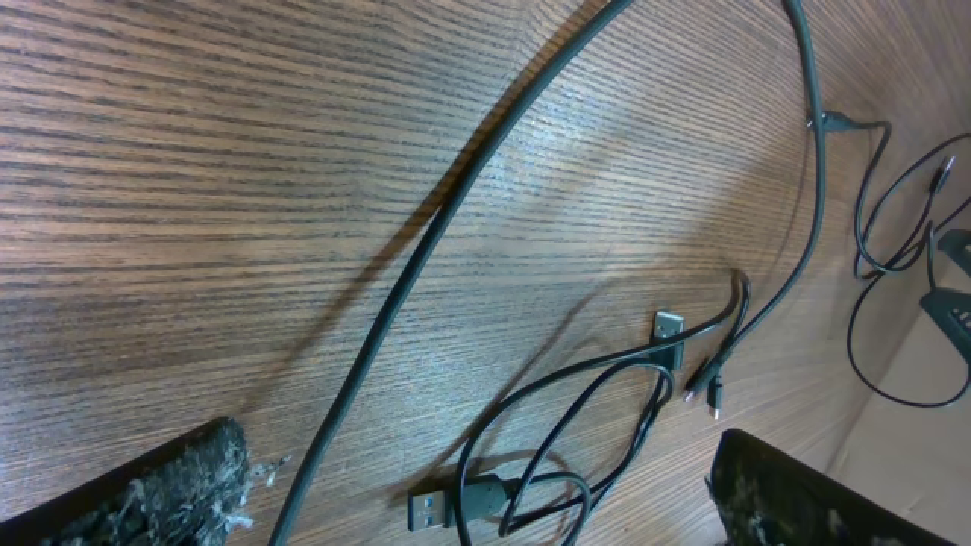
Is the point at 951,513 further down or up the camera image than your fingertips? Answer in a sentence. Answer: The point at 951,513 is further down in the camera image.
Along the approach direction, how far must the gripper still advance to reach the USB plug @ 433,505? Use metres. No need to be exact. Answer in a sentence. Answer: The approach-axis offset between the TCP and the USB plug @ 433,505 is 0.05 metres.
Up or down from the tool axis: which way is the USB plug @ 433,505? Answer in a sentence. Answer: In the end effector's frame, pointing straight at the USB plug @ 433,505 requires the gripper to move down.
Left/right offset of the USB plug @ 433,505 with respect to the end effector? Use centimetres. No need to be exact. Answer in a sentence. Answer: I need to move sideways to line up with the USB plug @ 433,505, and the move is 2 centimetres left.
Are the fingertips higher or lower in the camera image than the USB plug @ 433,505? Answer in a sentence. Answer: In the camera image, the fingertips appear higher than the USB plug @ 433,505.
